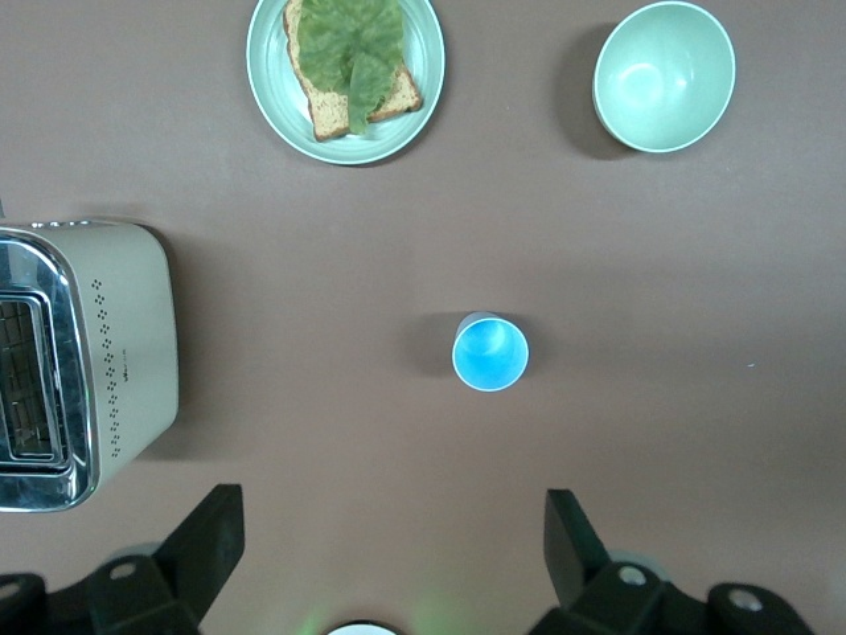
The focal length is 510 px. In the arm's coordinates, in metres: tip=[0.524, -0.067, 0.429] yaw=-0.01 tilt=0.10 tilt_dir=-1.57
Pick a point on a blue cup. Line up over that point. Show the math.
Blue cup: pixel (489, 349)
Going straight down, the gripper lands at: (417, 305)
Offset right in the picture: about 0.082 m
Offset up in the picture: about -0.050 m
Picture right, in the arm's axes = (cos(yaw), sin(yaw)) = (cos(-0.01), sin(-0.01)) = (1.000, -0.010)
Picture up, in the arm's axes = (-sin(yaw), cos(yaw)) = (0.010, 1.000)
Move = offset right * picture right + offset up * picture up = 0.082 * (1.000, -0.010) + (-0.050) * (0.010, 1.000) = (0.082, -0.051) m
Goal = tip + move = (0.524, -0.067) + (0.082, -0.051) = (0.606, -0.118) m
Length of the move = sqrt(0.082^2 + (-0.051)^2) = 0.097 m
Lined up before the move (within 0.02 m)? 0.097 >= 0.02, so no
